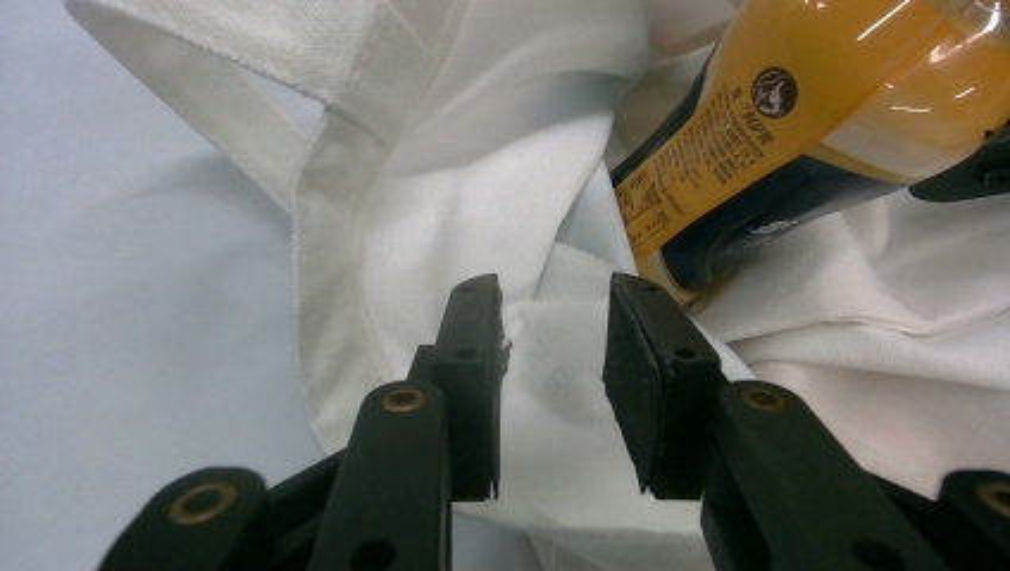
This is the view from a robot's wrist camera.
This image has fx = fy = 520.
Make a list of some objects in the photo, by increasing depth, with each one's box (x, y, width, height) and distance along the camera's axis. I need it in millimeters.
- orange bottle: [612, 0, 398, 300]; 105 mm
- white cloth bag: [67, 0, 640, 569]; 151 mm

